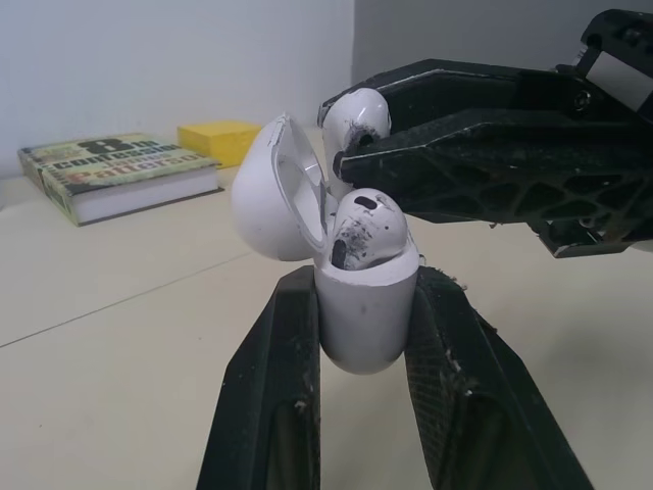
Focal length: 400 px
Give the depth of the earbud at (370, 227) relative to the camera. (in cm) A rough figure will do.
roughly 7 cm
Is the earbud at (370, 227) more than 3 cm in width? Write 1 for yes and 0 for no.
0
